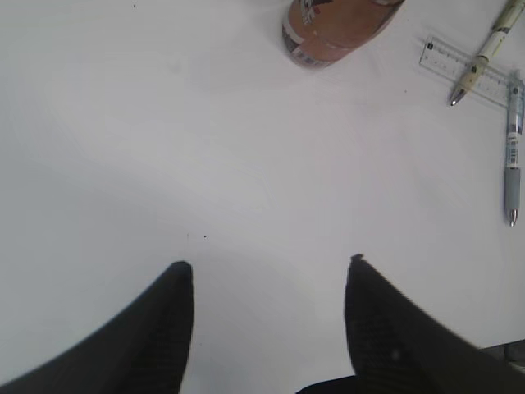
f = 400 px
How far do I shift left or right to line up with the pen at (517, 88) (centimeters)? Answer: right 23.6
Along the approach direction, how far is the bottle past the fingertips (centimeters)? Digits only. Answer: 17.9
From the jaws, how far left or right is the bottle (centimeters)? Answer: right 3.6
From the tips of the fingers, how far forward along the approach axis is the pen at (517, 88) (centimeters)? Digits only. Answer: 29.1
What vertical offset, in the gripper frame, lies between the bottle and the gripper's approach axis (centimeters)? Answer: up 7.1
